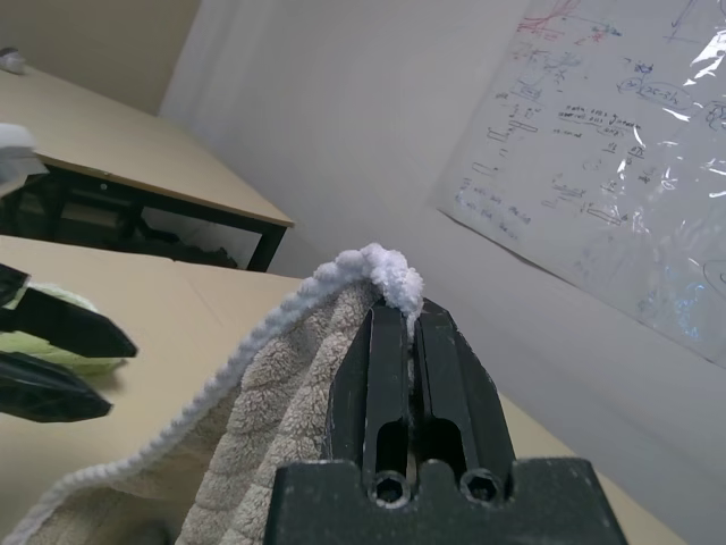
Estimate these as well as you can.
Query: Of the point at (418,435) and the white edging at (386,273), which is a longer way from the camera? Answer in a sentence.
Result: That's the white edging at (386,273).
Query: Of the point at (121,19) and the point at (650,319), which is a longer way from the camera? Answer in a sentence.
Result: That's the point at (121,19).
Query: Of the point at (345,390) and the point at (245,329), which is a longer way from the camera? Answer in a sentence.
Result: That's the point at (245,329).
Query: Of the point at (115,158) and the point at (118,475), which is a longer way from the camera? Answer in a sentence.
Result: That's the point at (115,158).
